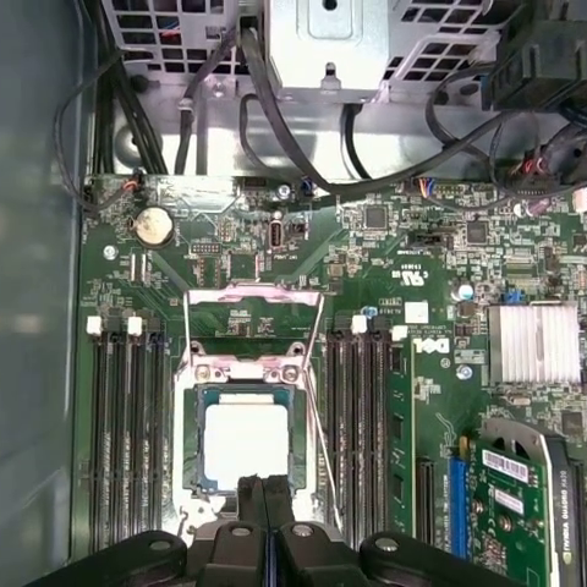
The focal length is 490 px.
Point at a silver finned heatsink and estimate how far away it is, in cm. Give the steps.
Position in the image: (533, 339)
Edges: (490, 345), (578, 342)
Span in the image = sqrt((578 - 490)^2 + (345 - 342)^2) = 88 px
True span ≈ 4.7 cm
Depth = focal length * true span / span in the image = 490 * 4.7 / 88 = 26.2 cm
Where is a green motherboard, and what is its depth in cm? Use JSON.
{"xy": [360, 305], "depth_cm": 26.7}
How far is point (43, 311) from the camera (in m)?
0.217
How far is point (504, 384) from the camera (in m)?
0.266
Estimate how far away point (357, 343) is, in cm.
26.0
